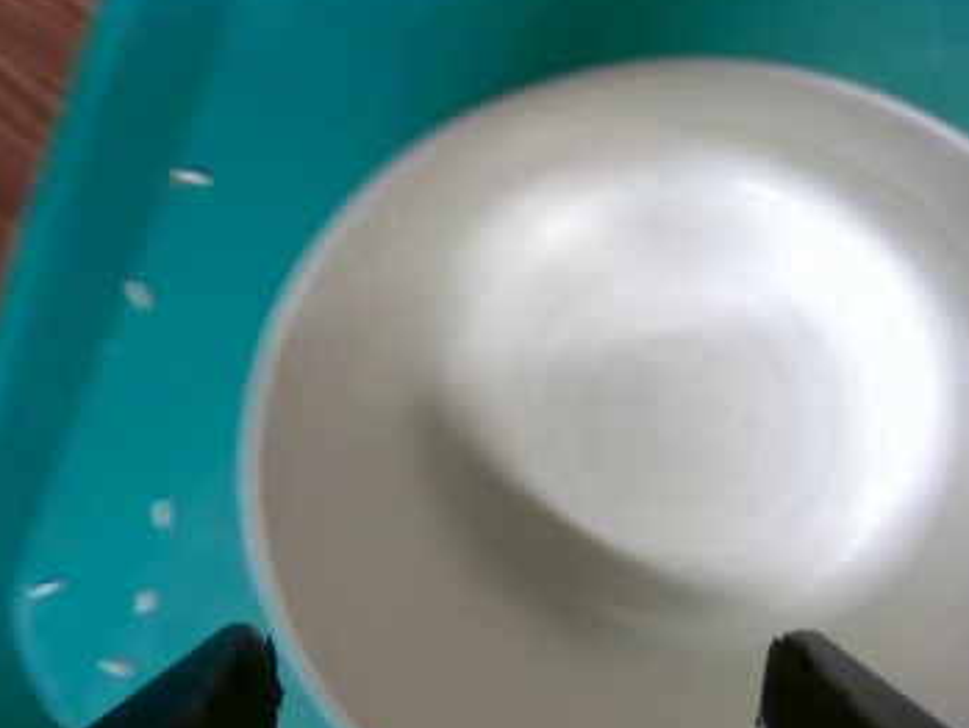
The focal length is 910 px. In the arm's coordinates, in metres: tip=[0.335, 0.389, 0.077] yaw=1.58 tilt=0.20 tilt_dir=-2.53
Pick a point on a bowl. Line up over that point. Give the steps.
Bowl: pixel (701, 395)
Spot straight below the gripper: (563, 432)
Gap right in the picture ≈ 0.024 m
Gap up in the picture ≈ 0.008 m
Picture right, in the arm's axes = (cos(yaw), sin(yaw)) = (cos(1.58), sin(1.58)) = (-0.009, 1.000)
Picture up, in the arm's axes = (-sin(yaw), cos(yaw)) = (-1.000, -0.009)
Move = gap right × picture right + gap up × picture up = 0.024 × (-0.009, 1.000) + 0.008 × (-1.000, -0.009) = (-0.008, 0.024) m
Goal = tip + move = (0.335, 0.389) + (-0.008, 0.024) = (0.327, 0.413) m
Length of the move = √((-0.008)² + 0.024²) = 0.025 m
Lined up already (within 0.02 m)? 0.025 ≥ 0.02, so no
